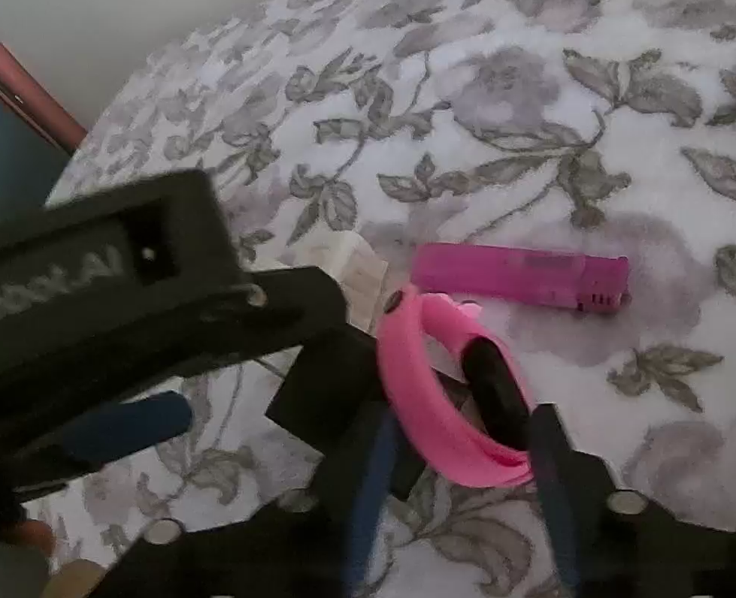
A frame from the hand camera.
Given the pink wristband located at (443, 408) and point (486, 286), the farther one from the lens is point (486, 286).
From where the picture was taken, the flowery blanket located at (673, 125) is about 15.4 cm away.
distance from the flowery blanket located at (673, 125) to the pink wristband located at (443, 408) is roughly 15.4 cm
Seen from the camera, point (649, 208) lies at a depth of 14.7 cm.
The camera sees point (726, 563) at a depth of 5.1 cm.
